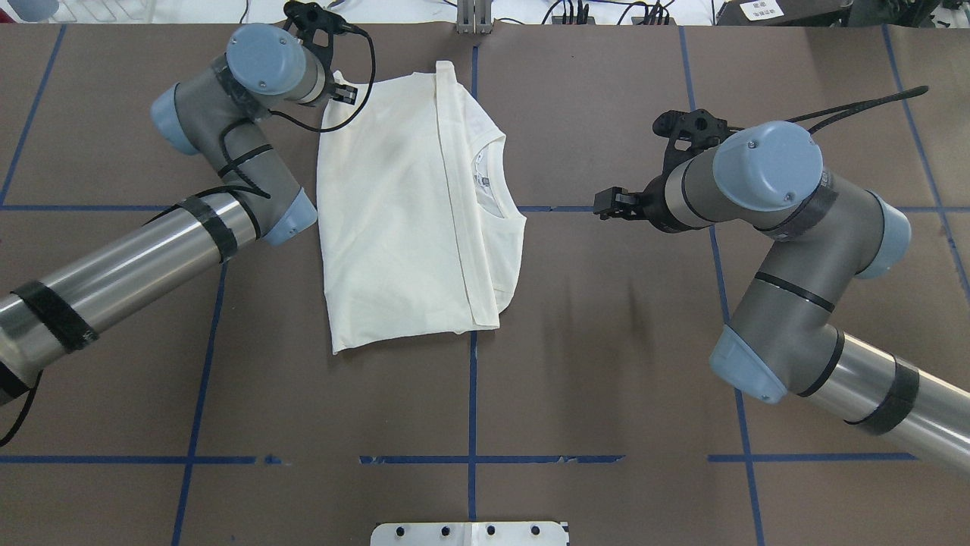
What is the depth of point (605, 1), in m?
1.205
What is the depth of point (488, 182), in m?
0.907
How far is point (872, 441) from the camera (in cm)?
77.1
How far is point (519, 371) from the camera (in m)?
0.801
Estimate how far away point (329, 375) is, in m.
0.795
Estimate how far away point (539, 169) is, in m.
0.932
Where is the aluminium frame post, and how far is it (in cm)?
(474, 17), 99.0 cm
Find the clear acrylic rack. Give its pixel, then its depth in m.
(76, 11), 1.160 m
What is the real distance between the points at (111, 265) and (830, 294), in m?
0.696
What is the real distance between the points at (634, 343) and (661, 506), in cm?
23.0
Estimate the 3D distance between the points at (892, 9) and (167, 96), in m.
1.403
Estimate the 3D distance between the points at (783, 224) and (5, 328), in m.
0.716
